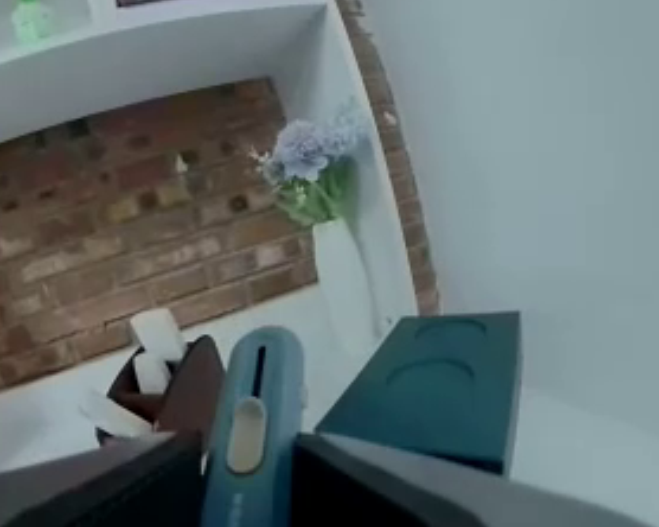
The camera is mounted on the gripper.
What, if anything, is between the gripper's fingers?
A blue tool with a pale slider and a dark slot is between the fingers.
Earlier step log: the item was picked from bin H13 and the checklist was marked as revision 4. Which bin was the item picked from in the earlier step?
The item was picked from bin H13.
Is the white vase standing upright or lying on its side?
The white vase is standing upright.
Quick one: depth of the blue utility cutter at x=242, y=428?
Depth: 9.5 centimeters.
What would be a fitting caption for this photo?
A gripper's view of a white shelf nook with a brick back wall, a vase of flowers and a few small items.
